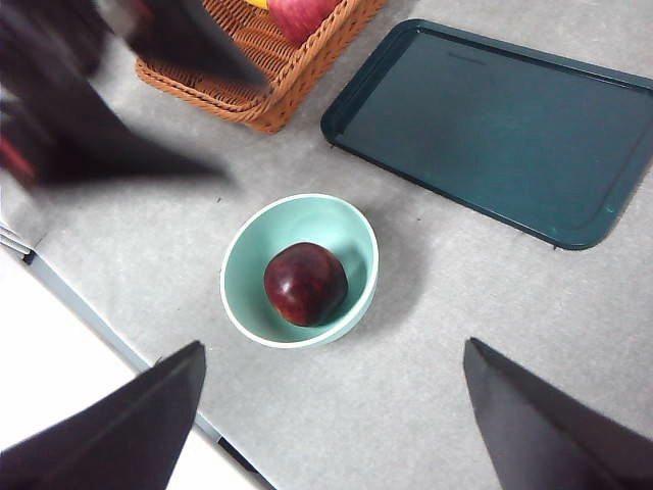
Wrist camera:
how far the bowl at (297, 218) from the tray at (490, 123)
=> 18.7 centimeters
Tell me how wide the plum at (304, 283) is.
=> 5.7 centimeters
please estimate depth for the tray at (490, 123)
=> 40.0 centimeters
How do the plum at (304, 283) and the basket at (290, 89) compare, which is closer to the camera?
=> the plum
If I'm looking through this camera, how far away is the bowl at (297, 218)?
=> 37.8 centimeters
